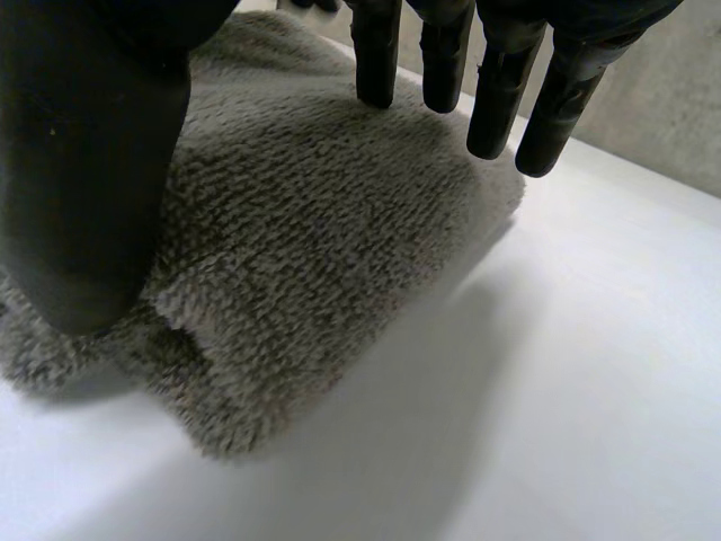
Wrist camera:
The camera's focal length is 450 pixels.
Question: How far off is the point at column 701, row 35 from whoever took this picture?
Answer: 47.5 cm

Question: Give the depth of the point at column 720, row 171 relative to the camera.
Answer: 49.8 cm

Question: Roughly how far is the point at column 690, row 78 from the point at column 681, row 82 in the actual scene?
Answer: 0.8 cm

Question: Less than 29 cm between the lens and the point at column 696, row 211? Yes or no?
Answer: no

